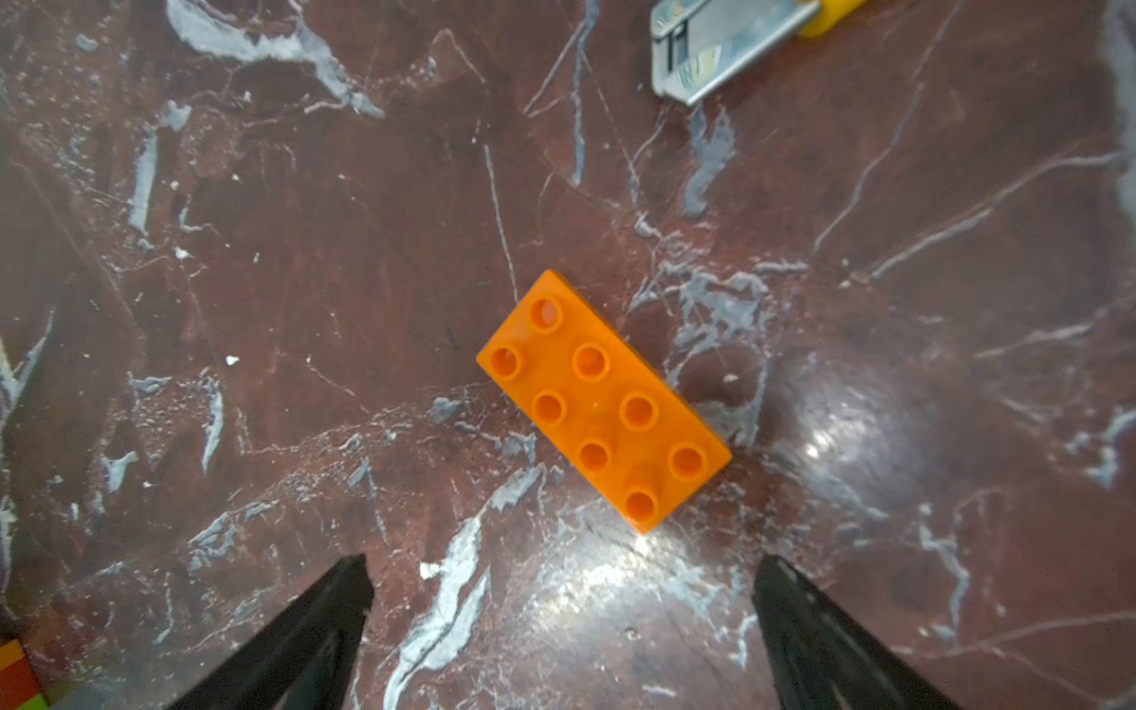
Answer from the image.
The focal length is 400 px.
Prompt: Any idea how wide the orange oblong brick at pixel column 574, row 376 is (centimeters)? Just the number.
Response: 3.1

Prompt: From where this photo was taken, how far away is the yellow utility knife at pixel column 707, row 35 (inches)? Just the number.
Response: 3.3

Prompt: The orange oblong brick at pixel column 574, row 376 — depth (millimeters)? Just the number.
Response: 102

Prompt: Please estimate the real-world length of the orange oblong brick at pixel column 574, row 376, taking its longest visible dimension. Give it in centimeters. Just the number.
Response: 6.2

